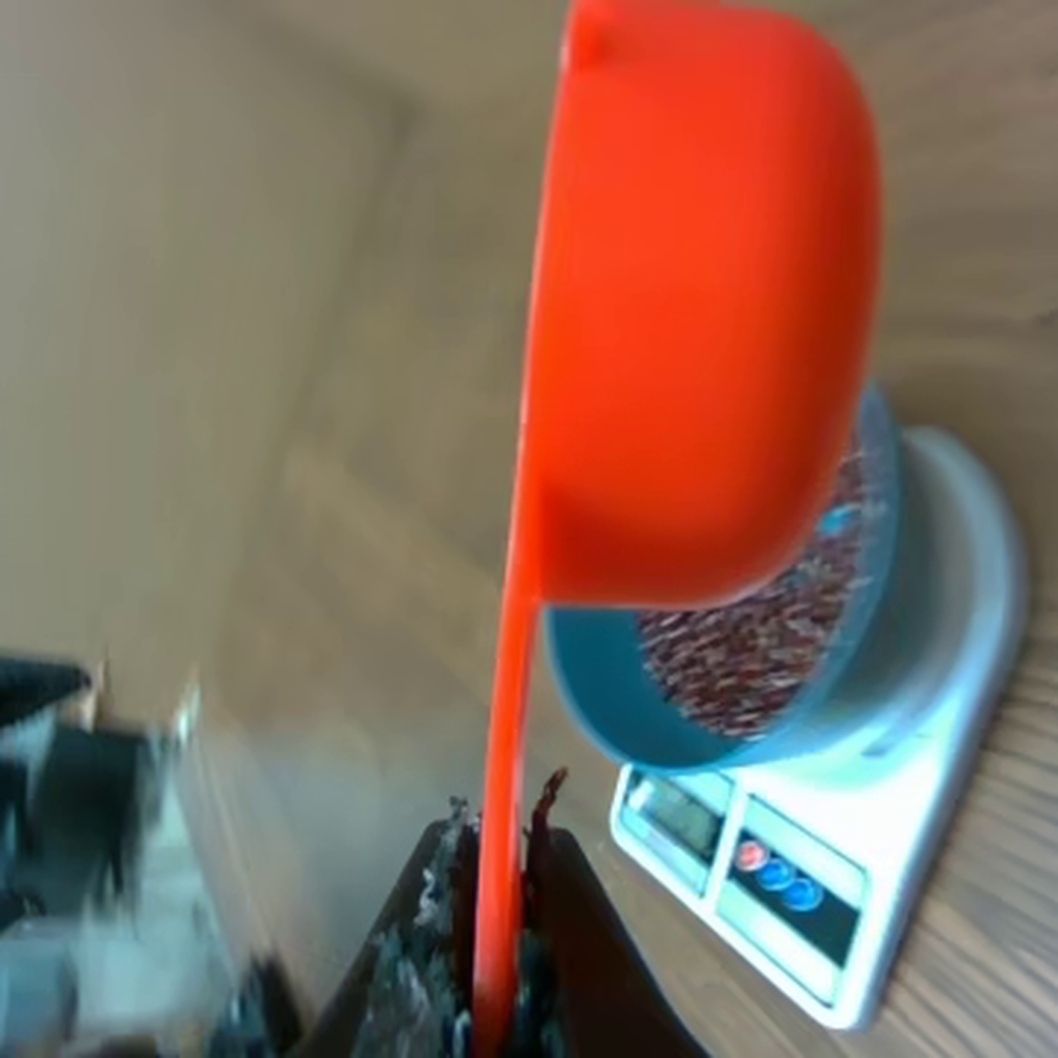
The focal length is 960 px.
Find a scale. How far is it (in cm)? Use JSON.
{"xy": [789, 847], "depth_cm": 36.6}
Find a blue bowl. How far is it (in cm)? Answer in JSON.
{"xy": [627, 715], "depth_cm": 36.7}
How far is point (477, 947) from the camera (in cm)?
6.9
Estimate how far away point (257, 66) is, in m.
0.89
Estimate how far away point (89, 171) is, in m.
0.86
